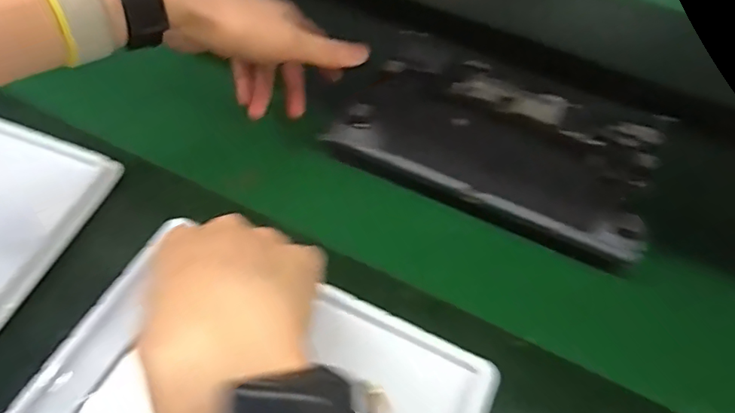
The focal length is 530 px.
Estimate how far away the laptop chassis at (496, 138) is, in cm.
46.1
